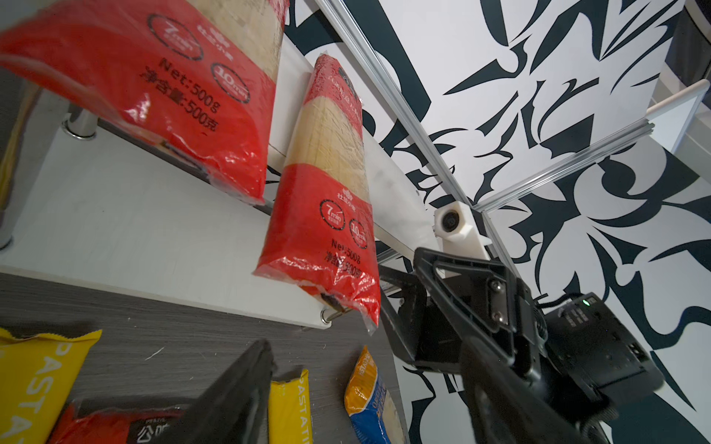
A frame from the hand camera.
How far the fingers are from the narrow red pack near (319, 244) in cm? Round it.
6 cm.
